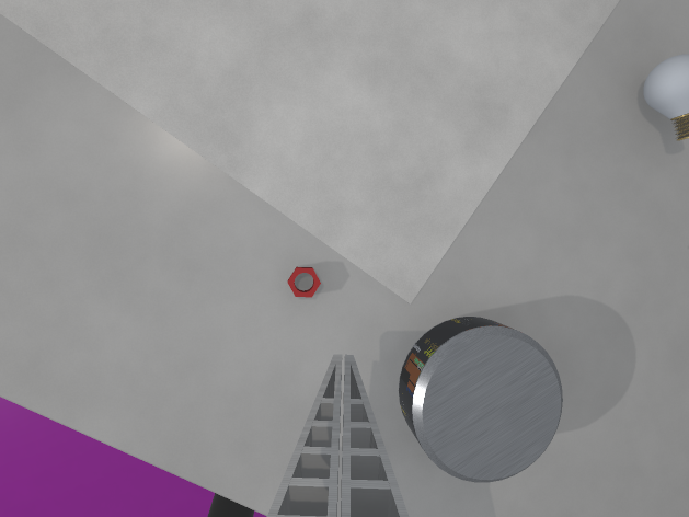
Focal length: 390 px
What is the distance between the camera and the nut at pixel (308,291)? Answer in a sentence.
Answer:
The camera depth at the nut at pixel (308,291) is 21.5 cm.
Quick one: depth of the can at pixel (480,398)? Answer in a sentence.
Answer:
The range from the camera to the can at pixel (480,398) is 20.3 cm.
Could you estimate how far the bulb at pixel (673,92) is from the camera? Answer in a sentence.
Answer:
The bulb at pixel (673,92) is at a depth of 22.2 cm.
Let me know the depth of the spot at pixel (179,61). Answer in a sentence.
Answer:
The z-distance from the camera to the spot at pixel (179,61) is 20.9 cm.
From the bulb at pixel (673,92), how far is the nut at pixel (308,291)? Answer in a sentence.
Answer:
distance from the bulb at pixel (673,92) to the nut at pixel (308,291) is roughly 23.6 cm
How far away does the spot at pixel (179,506) sit from the point where this was shot? Answer in a sentence.
Answer:
The z-distance from the camera to the spot at pixel (179,506) is 103.9 cm.
Is the spot at pixel (552,186) less than 40 cm from the camera? Yes or no?
Answer:
Yes.
